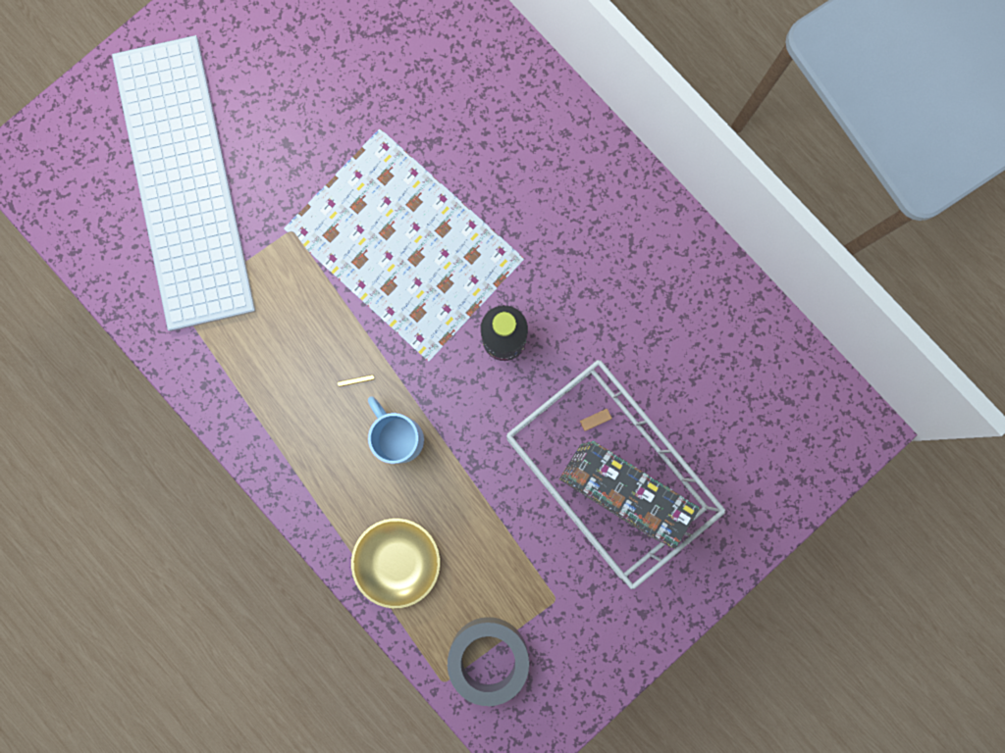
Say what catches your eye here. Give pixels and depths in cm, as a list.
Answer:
- keyboard [184,183]: 139.4 cm
- box [629,493]: 116.3 cm

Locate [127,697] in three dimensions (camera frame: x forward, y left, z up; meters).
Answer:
(2.065, 0.827, -0.708)

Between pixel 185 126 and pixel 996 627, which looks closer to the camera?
pixel 185 126

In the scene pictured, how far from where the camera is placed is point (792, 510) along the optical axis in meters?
1.366

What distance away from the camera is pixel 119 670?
2070mm

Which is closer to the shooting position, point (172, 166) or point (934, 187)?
point (172, 166)

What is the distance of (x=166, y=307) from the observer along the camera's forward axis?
54.34 inches

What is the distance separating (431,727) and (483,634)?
870 millimetres

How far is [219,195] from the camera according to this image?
1.393m

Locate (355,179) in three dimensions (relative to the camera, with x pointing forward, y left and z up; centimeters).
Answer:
(141.3, 22.1, 29.7)

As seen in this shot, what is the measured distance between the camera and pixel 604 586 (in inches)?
53.40

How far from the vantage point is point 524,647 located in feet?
4.267

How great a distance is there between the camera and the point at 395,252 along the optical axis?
1.402 metres

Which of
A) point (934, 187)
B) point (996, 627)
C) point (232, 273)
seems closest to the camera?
point (232, 273)

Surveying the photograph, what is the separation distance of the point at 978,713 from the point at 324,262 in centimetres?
172.8

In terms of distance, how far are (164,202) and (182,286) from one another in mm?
131

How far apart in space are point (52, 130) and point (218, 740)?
52.57 inches

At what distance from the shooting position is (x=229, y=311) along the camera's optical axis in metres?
1.380
